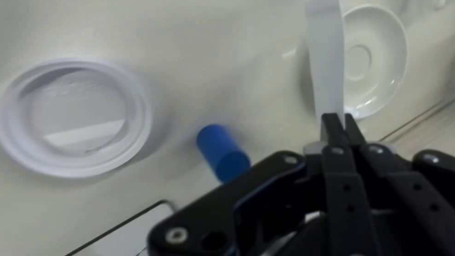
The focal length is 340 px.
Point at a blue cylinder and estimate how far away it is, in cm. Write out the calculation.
Pixel: (221, 151)
Edge pixels: (206, 161), (236, 142)
Span in pixels = sqrt((236 - 206)^2 + (161 - 142)^2) = 36 px
Actual span: about 2.8 cm
Distance from the camera = focal length * actual span / span in pixels = 340 * 2.8 / 36 = 26.4 cm
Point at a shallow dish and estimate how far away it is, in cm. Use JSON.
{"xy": [78, 104], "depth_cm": 25.1}
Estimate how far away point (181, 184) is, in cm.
31.4
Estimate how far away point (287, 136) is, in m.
0.35
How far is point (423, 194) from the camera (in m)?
0.09
